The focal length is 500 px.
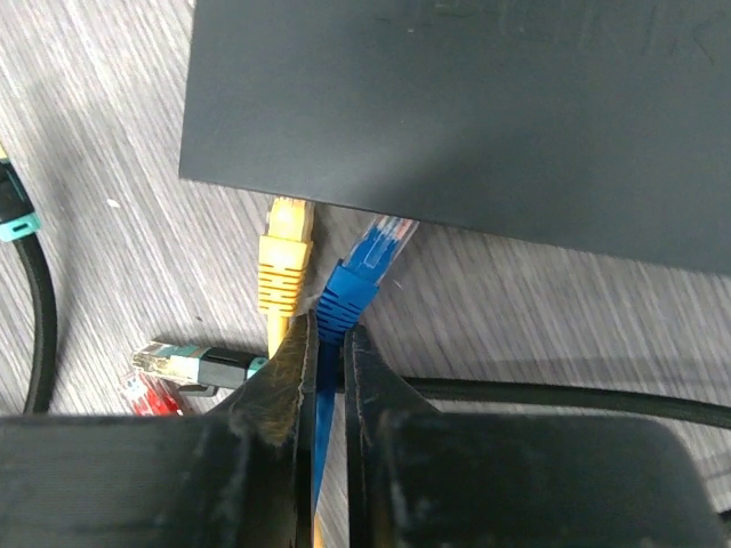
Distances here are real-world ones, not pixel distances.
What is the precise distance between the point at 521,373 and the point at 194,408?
0.348ft

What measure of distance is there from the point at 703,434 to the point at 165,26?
19.8 centimetres

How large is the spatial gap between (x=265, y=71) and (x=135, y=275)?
82 millimetres

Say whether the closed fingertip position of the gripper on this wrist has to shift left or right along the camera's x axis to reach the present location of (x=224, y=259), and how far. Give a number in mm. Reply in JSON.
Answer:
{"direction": "left", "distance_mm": 35}

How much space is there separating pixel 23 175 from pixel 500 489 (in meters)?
0.181

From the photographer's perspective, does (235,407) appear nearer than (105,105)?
Yes

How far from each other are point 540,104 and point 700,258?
0.049 metres

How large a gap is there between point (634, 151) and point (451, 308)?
0.063 meters

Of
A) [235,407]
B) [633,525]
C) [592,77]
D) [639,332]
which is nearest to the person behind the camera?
[633,525]

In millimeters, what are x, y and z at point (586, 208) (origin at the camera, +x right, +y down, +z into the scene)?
(51, -15, 115)

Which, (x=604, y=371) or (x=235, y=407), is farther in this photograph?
(x=604, y=371)

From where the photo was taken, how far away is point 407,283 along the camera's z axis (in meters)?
0.149

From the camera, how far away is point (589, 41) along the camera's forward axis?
0.110 metres

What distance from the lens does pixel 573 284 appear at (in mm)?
144

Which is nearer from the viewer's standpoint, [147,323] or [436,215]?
[436,215]

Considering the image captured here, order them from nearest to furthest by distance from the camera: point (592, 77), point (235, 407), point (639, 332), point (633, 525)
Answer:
point (633, 525) < point (235, 407) < point (592, 77) < point (639, 332)

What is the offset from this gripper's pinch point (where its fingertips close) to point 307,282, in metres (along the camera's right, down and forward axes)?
(-0.008, -0.015, 0.002)

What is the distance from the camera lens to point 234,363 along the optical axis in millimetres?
148

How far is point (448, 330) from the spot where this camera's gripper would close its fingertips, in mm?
34

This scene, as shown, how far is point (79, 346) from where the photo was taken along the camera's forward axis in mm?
165

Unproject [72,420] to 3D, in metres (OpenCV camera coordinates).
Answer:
(-0.020, 0.010, 0.033)

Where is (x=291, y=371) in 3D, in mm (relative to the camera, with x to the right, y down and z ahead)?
(-15, 20, 101)

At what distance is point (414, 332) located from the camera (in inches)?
5.95

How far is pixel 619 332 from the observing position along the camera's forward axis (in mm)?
144

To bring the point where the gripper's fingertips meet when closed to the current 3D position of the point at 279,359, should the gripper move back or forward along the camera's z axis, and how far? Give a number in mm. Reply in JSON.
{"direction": "back", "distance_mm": 41}

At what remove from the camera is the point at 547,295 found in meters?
0.145

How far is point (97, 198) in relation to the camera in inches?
6.14
